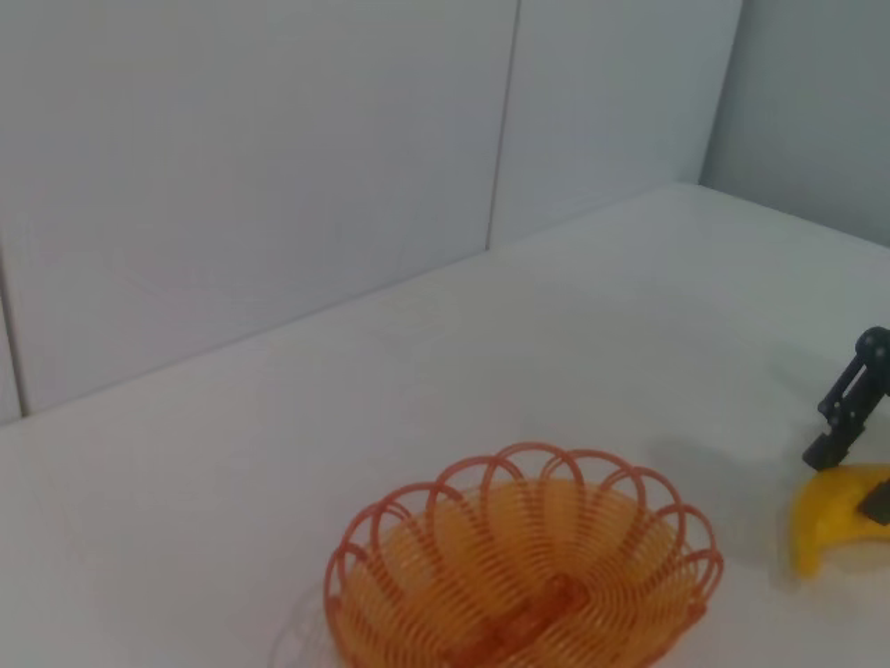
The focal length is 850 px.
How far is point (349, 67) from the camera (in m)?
0.53
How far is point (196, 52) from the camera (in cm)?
45.1
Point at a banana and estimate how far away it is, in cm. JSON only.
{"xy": [830, 518], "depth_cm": 42.6}
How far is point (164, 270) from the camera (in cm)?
49.3
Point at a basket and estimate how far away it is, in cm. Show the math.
Location: (530, 565)
Edge pixels: (334, 555), (719, 555)
Apparent size = 719 − 334 = 385 px
Real size ≈ 15.7 cm
Depth = focal length × real size ÷ apparent size = 850 × 15.7 ÷ 385 = 34.7 cm
